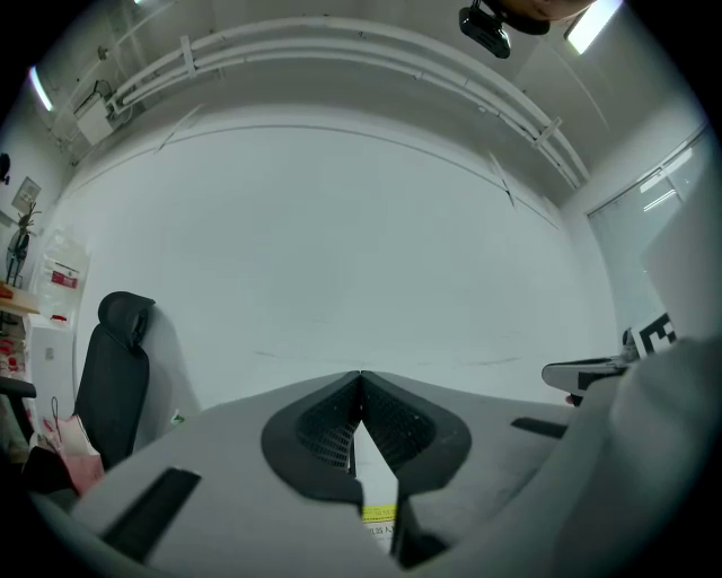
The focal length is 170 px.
Judging by eye, the spot at <345, 327> is 0.47 m from the camera.
The depth at the spot at <288, 313> is 0.45 m.
The z-distance from the camera to the spot at <375, 178> is 0.66 m.
The spot at <246, 242> lies at roughly 0.49 m from the camera.
The direct distance between the spot at <502, 192> and the spot at <230, 322> works out to 1.64 m.
Along the camera's viewing axis, the spot at <358, 151> is 0.70 m out.
In camera coordinates, the spot at <230, 322> has a depth of 0.41 m.
